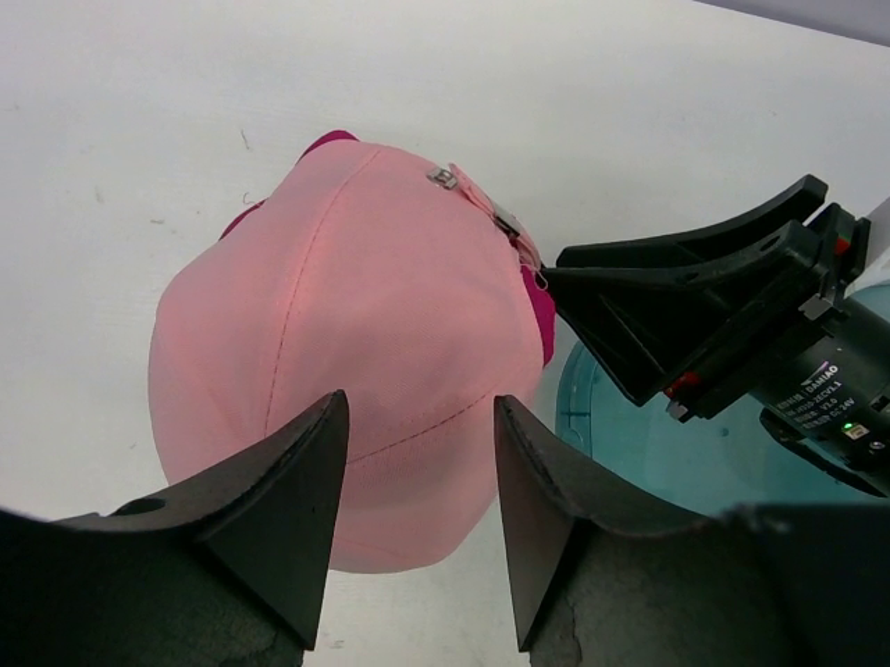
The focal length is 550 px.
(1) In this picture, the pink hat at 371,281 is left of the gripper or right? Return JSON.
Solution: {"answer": "left"}
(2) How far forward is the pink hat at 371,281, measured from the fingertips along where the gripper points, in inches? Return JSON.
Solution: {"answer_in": 1.6}
